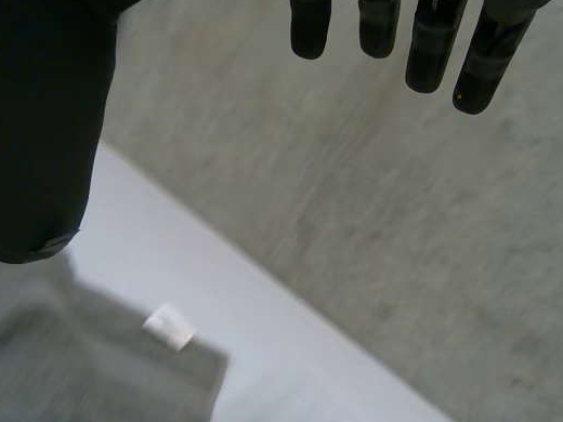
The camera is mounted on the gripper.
If you measured from the camera, would pixel [476, 126] or pixel [225, 378] be closer? -> Pixel [225, 378].
If you measured from the camera, would pixel [287, 179] or pixel [553, 320] be closer? -> Pixel [553, 320].
If you measured from the camera, would pixel [78, 347] or pixel [162, 248] be closer? -> Pixel [78, 347].
How far does the camera sit from pixel [130, 186]? -> 788 mm.
